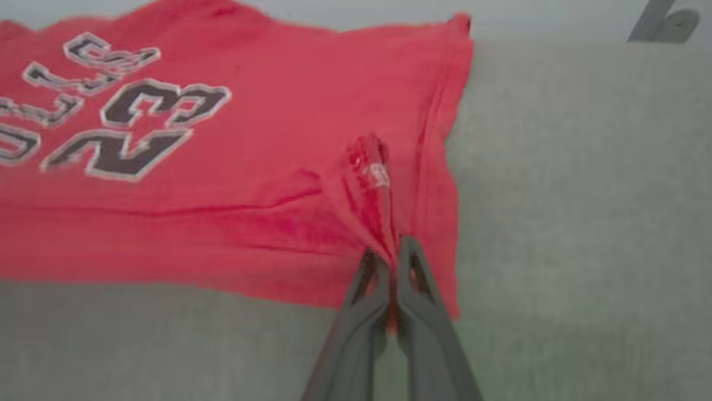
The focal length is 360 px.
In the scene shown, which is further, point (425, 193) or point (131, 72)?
point (131, 72)

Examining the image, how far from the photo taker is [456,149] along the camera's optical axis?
8.13 inches

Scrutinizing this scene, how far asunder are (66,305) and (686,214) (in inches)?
12.87

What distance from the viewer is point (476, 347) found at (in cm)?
15.5

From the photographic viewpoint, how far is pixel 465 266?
0.565 feet

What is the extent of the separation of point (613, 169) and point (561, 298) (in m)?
0.086

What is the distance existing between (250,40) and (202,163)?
0.383 feet

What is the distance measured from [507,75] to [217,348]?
0.237 metres

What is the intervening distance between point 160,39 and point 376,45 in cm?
16.8

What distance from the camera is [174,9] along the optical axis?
28.3 cm

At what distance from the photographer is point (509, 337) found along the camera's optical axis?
0.508ft

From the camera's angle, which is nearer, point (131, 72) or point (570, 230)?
point (570, 230)

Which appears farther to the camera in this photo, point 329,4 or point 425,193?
point 329,4

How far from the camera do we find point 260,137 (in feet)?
0.704

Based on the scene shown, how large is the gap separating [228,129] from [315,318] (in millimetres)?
127

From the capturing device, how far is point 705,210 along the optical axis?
0.565ft

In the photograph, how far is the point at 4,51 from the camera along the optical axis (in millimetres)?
283

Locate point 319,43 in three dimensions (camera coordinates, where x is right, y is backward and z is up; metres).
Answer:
(-0.026, -0.258, 0.115)

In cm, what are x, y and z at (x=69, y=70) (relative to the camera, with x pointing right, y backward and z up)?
(-21.1, -26.6, 9.6)

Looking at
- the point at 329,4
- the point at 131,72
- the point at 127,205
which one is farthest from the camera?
the point at 329,4

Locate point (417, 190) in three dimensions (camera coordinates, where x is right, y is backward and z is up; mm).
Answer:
(31, -176, 5)

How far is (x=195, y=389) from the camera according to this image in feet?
0.530

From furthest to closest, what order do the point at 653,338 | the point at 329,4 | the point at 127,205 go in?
the point at 329,4
the point at 127,205
the point at 653,338
